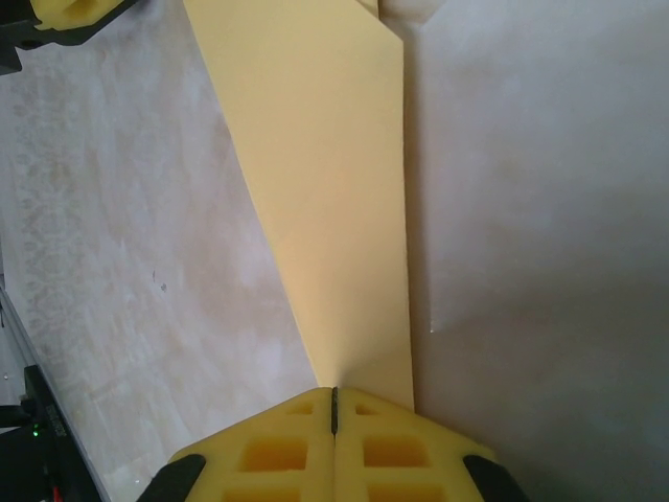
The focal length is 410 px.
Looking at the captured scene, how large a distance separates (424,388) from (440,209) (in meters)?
0.035

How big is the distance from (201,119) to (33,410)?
38.9 cm

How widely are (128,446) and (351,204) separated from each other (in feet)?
0.694

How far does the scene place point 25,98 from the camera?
11.89 inches

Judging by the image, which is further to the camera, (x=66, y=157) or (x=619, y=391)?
(x=66, y=157)

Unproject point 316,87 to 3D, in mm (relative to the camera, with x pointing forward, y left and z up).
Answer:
(90, 4, 37)

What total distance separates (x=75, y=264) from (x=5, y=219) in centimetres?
26.4

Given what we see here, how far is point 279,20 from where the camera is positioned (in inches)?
3.69

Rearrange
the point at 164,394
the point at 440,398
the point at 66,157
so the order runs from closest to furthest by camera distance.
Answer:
the point at 440,398 < the point at 164,394 < the point at 66,157

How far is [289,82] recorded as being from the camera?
96 mm

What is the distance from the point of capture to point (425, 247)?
76 millimetres

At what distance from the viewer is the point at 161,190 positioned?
0.507 ft

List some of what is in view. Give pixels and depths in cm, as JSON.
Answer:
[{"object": "paper plane", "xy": [335, 209], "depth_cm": 9.1}]

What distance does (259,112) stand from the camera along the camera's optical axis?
105mm

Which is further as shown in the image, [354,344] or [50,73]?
[50,73]

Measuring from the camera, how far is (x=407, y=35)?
0.242ft

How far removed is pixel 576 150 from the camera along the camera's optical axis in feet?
0.188

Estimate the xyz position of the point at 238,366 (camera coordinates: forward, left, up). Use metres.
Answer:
(0.129, 0.030, -0.035)
